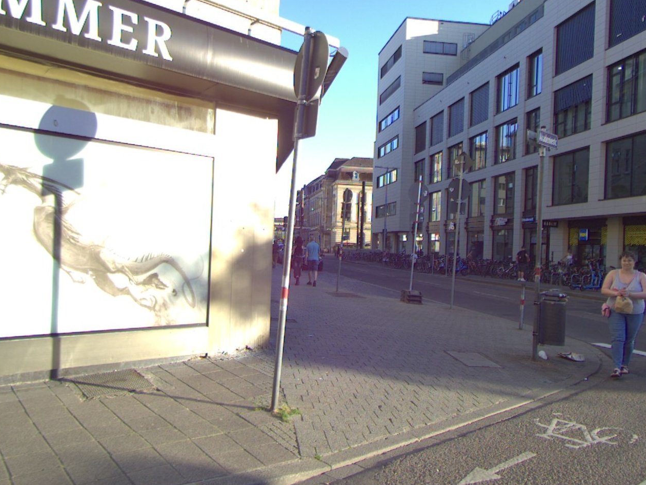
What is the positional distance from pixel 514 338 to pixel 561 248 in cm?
3082

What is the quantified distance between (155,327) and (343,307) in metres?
6.37

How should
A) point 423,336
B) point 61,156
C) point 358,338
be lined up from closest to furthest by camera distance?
point 61,156
point 358,338
point 423,336

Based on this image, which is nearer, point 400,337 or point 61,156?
point 61,156

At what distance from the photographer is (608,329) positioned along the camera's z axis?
6.86 metres

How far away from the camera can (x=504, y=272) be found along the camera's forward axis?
27.6m

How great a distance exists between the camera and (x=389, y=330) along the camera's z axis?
8783 millimetres

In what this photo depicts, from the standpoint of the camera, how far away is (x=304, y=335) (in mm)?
7657

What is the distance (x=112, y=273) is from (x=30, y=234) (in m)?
0.89

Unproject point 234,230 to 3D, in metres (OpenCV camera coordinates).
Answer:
(-1.10, -0.14, 6.16)

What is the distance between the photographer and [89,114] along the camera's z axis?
4997 millimetres

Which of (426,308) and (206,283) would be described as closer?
(206,283)

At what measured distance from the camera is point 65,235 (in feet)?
16.0

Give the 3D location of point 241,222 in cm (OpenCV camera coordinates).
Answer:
(-104, -24, 627)

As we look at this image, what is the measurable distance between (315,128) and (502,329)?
24.0 feet

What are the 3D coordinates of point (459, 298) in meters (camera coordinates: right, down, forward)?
(4.41, 1.76, 16.84)

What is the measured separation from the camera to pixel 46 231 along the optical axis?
15.7 ft

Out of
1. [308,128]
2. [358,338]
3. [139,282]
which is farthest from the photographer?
[358,338]

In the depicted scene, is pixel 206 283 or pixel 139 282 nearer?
pixel 139 282

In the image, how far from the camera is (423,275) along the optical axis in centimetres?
2863

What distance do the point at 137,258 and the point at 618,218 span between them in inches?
1317

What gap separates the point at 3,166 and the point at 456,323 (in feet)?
27.8

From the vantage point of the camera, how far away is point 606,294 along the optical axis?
6.90 metres
